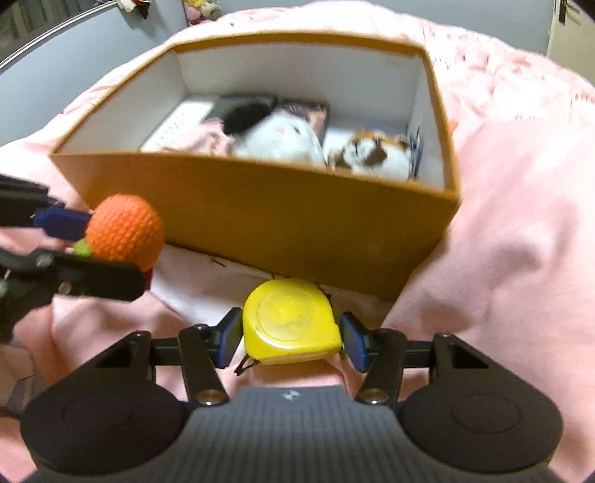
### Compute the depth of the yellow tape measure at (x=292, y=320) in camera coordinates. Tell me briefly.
The yellow tape measure at (x=292, y=320) sits 0.13 m from the camera.

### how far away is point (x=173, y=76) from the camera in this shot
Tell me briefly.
Point (x=173, y=76) has a depth from the camera of 0.28 m.

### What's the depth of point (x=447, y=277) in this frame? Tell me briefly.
The camera sees point (x=447, y=277) at a depth of 0.12 m.

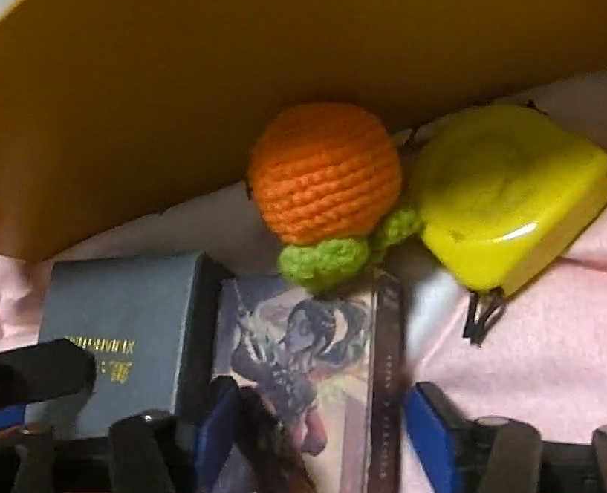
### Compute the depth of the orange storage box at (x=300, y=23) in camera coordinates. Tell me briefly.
The orange storage box at (x=300, y=23) sits 0.13 m from the camera.

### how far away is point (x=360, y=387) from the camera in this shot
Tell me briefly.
Point (x=360, y=387) has a depth from the camera of 0.14 m.

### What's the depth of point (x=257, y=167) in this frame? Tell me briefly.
The camera sees point (x=257, y=167) at a depth of 0.15 m.

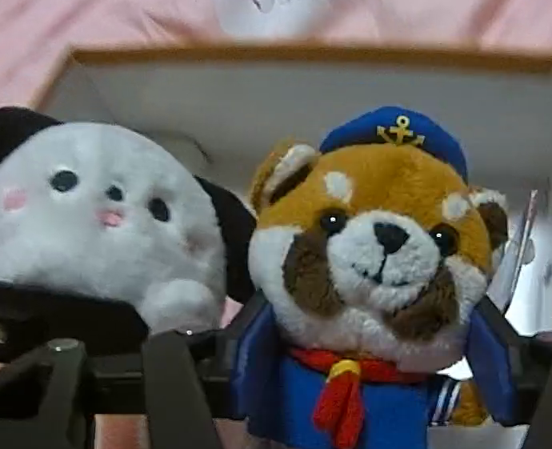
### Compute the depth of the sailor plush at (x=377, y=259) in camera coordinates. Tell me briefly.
The sailor plush at (x=377, y=259) sits 0.13 m from the camera.

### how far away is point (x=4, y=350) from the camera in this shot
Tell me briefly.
Point (x=4, y=350) has a depth from the camera of 0.13 m.

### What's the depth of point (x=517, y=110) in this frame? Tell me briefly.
The camera sees point (x=517, y=110) at a depth of 0.29 m.

